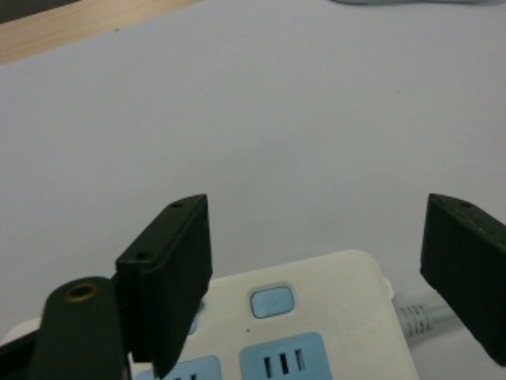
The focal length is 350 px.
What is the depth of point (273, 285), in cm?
15.4
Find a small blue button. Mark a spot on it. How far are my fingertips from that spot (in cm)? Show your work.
Where the fingertips would meet: pixel (320, 216), depth ≈ 11.4 cm
Small blue button: pixel (271, 303), depth ≈ 15.0 cm
Ahead = object depth − fingertip depth = 15.0 − 11.4 = 3.6 cm
Right of the fingertips ≈ -1.8 cm
Down from the fingertips ≈ 4.0 cm
Distance = √(ahead² + right² + down²) = √(3.6² + (-1.8)² + 4.0²) = 5.7 cm
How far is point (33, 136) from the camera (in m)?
0.24
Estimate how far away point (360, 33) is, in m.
0.29
